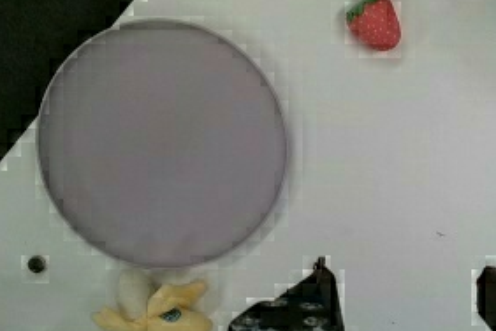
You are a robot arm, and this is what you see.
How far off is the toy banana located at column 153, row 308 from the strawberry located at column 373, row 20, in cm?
~33.1 centimetres.
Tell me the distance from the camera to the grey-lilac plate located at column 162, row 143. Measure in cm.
~49.0 centimetres.
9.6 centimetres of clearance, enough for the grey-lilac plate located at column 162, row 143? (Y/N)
N.
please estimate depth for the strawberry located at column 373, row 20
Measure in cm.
~49.6 centimetres.
